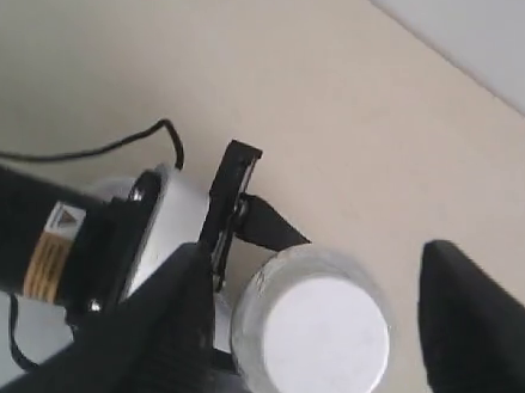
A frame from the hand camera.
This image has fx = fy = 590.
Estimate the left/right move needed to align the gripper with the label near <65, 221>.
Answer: That's 116 mm left.
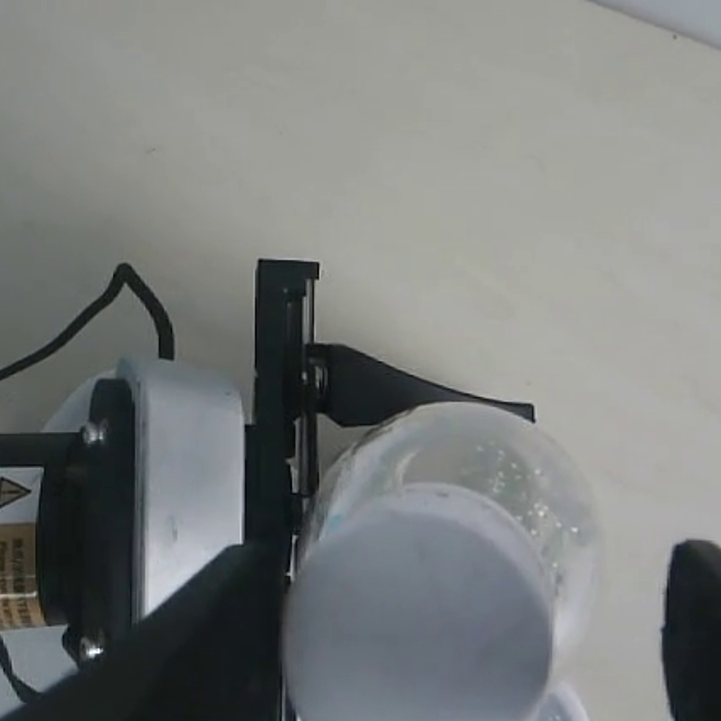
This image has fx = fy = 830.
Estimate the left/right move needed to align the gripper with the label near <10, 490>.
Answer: That's 117 mm left.
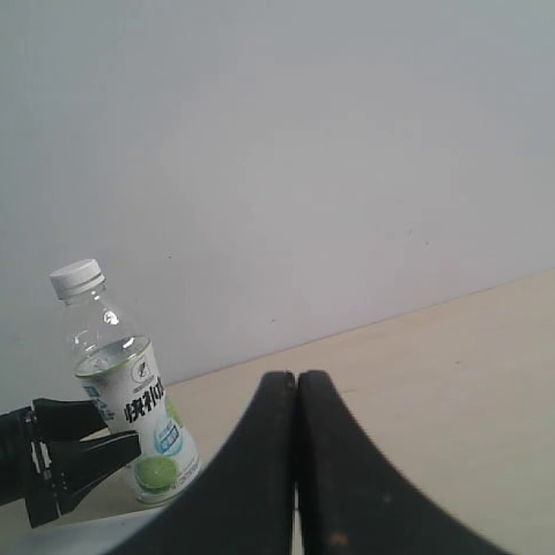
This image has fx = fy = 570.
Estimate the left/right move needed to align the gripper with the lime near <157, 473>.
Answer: That's 111 mm left.
